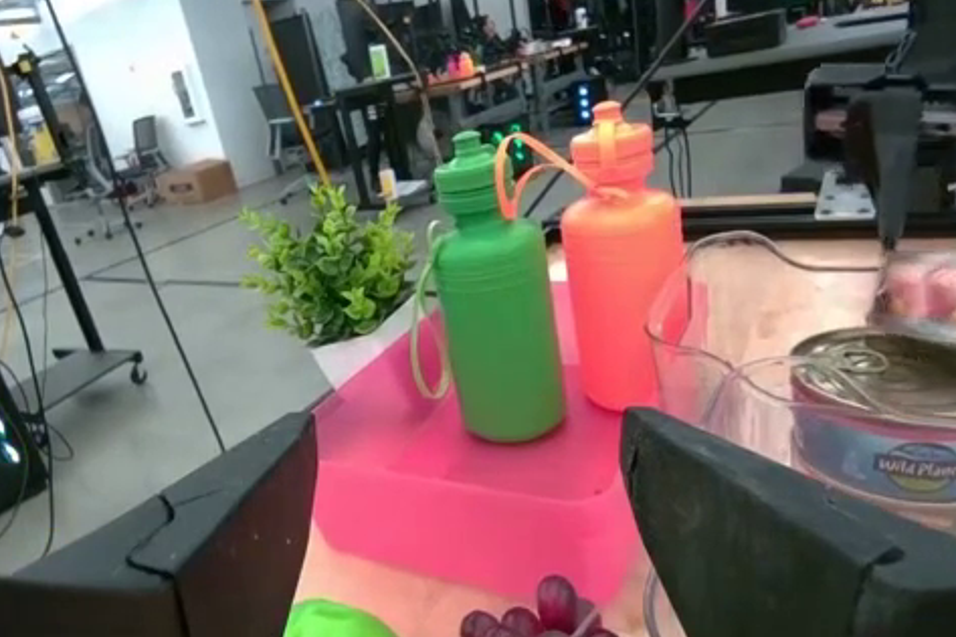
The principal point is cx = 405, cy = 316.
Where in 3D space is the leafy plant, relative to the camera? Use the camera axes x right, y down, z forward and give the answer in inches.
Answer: (-2.0, -1.3, 17.6)
